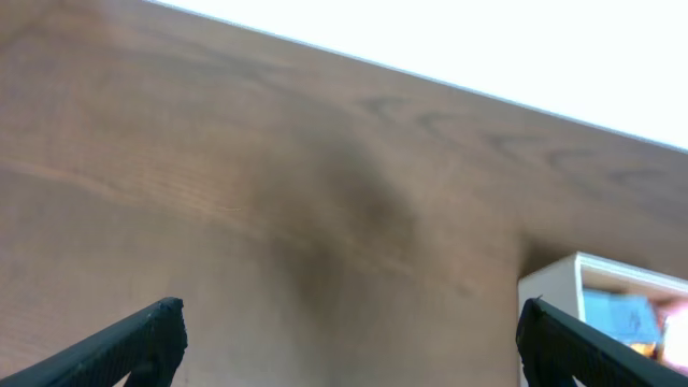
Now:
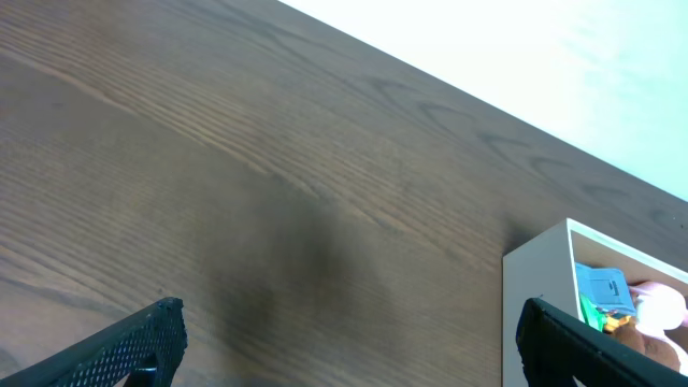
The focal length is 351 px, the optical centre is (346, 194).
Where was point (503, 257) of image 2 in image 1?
[518, 282]
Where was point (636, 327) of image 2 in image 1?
[664, 353]
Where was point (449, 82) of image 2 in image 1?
[451, 82]
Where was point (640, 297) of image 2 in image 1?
[667, 321]
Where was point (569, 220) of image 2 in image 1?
[579, 254]
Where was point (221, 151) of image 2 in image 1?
[224, 222]
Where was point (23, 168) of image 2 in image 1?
[53, 281]
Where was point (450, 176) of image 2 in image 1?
[458, 198]
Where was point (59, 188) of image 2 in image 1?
[86, 295]
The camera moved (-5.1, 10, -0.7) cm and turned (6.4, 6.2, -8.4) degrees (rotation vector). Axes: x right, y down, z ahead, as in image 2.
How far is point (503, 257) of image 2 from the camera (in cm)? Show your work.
Match in image 1: (518, 282)
Lens distortion: small
Corrected for the turn = (518, 282) rotated by (-6.4, -6.2, 8.4) degrees = (462, 342)
Shift in y = 342 - 257 = 85 px
Pixels from centre = 342 - 194 = 148 px
Depth = (focal length * move down - pixels from centre * move ahead) / shift = (351 * 10 - 148 * (-0.7)) / 85 = (3510 - (-103.6)) / 85 = 3613.6 / 85 = 42.5 cm
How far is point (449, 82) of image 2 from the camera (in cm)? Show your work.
Match in image 1: (451, 82)
Lens distortion: small
Corrected for the turn = (451, 82) rotated by (-6.4, -6.2, 8.4) degrees = (420, 139)
Shift in y = 139 - 82 = 57 px
Pixels from centre = 139 - 194 = -55 px
Depth = (focal length * move down - pixels from centre * move ahead) / shift = (351 * 10 - (-55) * (-0.7)) / 57 = (3510 - 38.5) / 57 = 3471.5 / 57 = 60.9 cm
